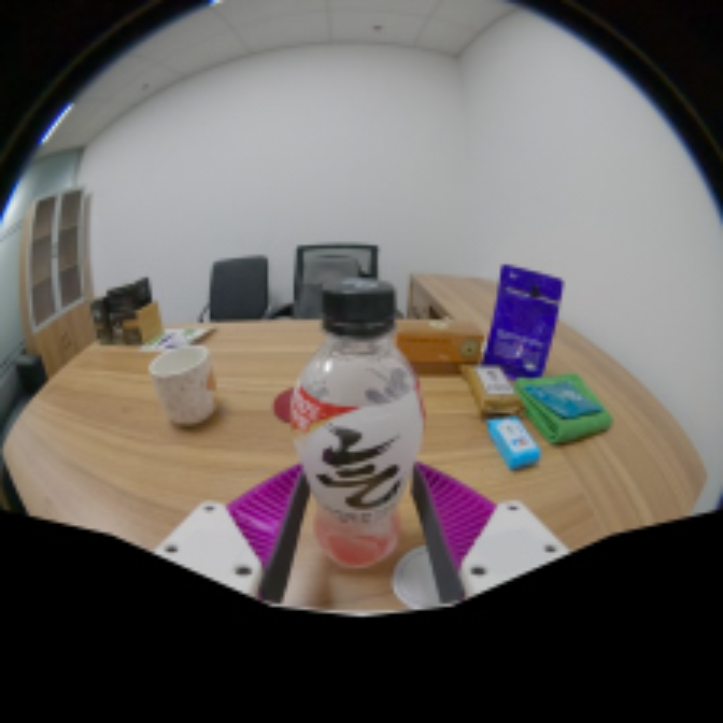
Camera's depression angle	27 deg
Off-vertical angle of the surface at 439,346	3 deg
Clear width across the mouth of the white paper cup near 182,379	9 cm
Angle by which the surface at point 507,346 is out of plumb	16 deg
